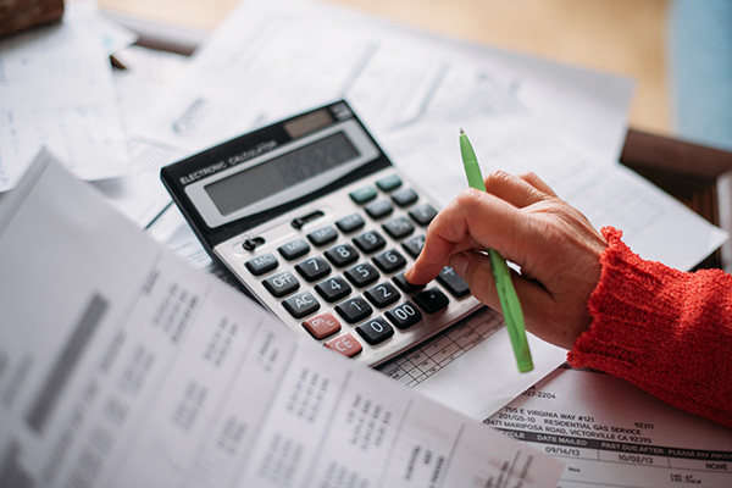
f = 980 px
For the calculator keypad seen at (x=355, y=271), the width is 5 inches.
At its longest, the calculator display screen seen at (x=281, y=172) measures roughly 4 inches.
